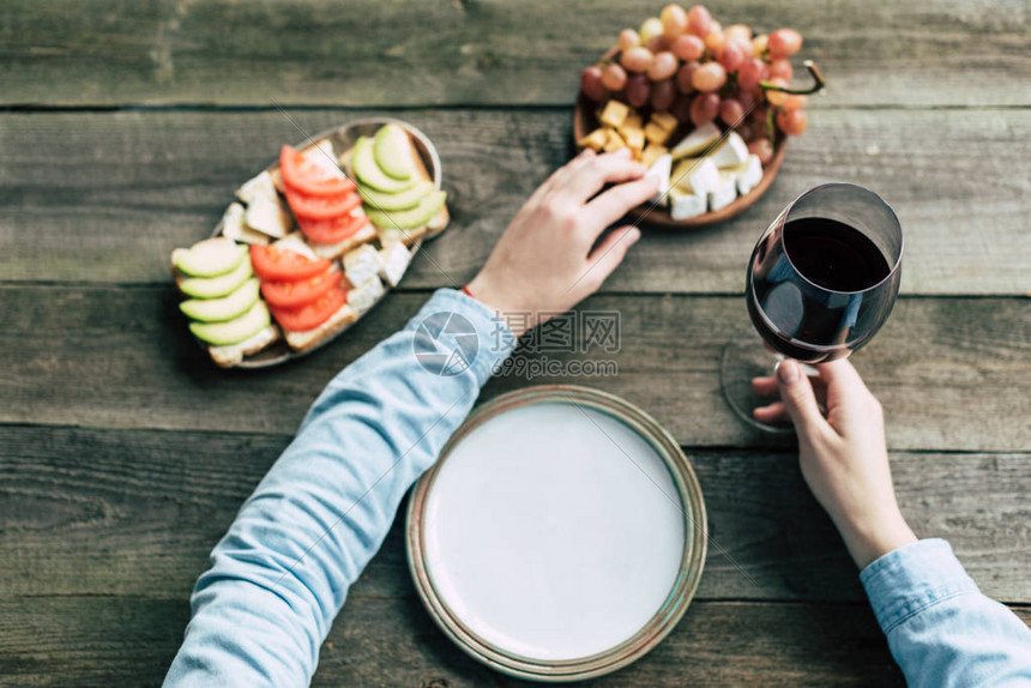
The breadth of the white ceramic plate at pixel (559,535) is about 21.6 cm.
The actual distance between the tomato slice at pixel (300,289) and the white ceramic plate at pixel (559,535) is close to 27.0 cm.
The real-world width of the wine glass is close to 9.2 cm.
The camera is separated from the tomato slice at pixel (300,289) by 70.3 cm.
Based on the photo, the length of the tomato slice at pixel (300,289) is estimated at 6.2 cm.
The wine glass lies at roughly 53.9 cm from the camera.
